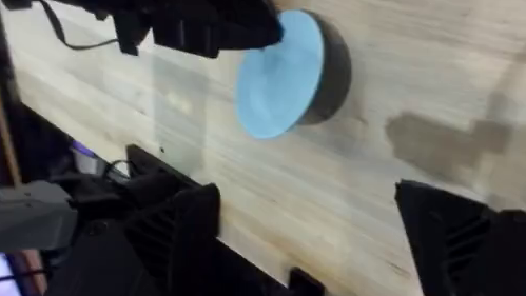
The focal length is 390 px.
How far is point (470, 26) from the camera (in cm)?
25.7
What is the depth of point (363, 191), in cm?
35.4
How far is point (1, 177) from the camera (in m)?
1.341
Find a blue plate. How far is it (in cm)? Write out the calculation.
Pixel: (280, 70)
Endpoints: (256, 137), (304, 11)
Size in pixels = sqrt((304 - 256)^2 + (137 - 11)^2) = 135 px
Actual size: about 11.5 cm
Depth = focal length * actual size / size in pixels = 390 * 11.5 / 135 = 33.2 cm
